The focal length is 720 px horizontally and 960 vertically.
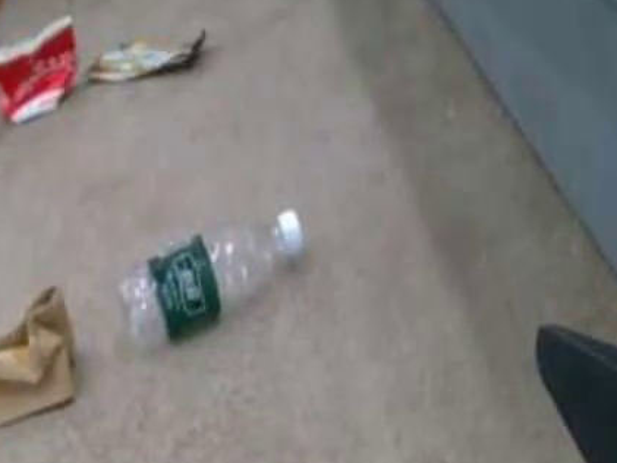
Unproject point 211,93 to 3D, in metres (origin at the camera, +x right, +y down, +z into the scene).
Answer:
(-0.136, -0.143, 0.983)

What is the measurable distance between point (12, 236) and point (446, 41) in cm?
56.3

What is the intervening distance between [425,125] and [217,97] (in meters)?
0.30

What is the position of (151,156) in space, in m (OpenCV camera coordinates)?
(-0.201, -0.072, 0.895)

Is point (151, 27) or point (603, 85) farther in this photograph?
point (151, 27)

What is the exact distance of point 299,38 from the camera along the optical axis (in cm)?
103.7

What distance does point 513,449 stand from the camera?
0.51 metres

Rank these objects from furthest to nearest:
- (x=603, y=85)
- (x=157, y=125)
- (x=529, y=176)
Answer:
(x=157, y=125), (x=529, y=176), (x=603, y=85)

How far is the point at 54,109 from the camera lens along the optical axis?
106.0cm

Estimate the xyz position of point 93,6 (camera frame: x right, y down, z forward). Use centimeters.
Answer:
(-41.8, -32.7, 135.2)

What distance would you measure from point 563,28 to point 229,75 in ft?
1.71

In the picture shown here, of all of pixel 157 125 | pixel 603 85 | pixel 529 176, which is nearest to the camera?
pixel 603 85

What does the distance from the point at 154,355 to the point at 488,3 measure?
42.4 cm

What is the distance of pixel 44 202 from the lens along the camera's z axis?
0.87 metres

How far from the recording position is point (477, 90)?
837 millimetres

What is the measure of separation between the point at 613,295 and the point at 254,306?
29.1cm

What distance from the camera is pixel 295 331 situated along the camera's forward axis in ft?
2.06

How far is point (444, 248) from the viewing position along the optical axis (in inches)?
26.24

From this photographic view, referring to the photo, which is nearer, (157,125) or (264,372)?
(264,372)

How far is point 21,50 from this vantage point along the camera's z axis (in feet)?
3.39

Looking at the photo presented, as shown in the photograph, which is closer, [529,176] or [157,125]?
[529,176]

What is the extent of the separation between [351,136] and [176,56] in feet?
1.18

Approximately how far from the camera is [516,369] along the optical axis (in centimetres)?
55.5
